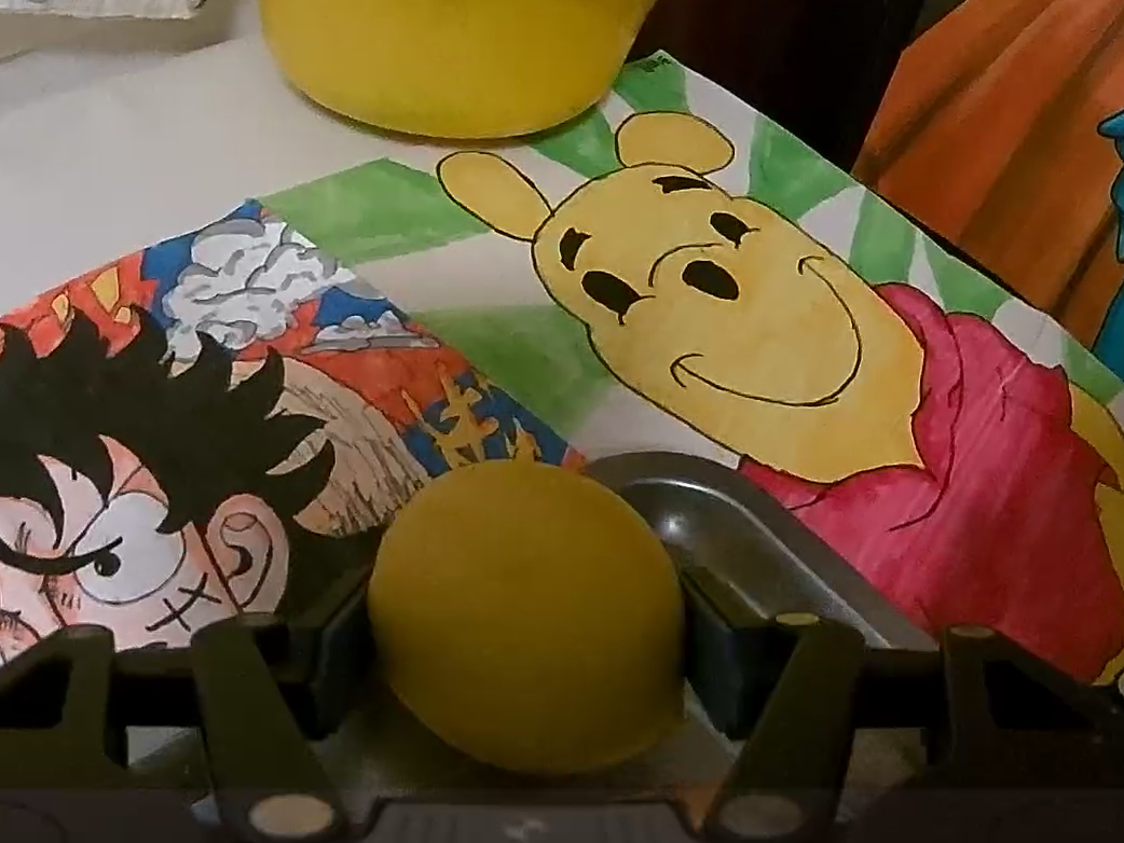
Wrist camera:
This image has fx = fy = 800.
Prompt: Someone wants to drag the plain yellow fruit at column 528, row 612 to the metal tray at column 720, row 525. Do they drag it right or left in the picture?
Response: right

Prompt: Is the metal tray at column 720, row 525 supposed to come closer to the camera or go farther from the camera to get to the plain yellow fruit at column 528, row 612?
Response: closer

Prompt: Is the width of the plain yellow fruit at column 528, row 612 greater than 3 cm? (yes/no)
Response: Yes

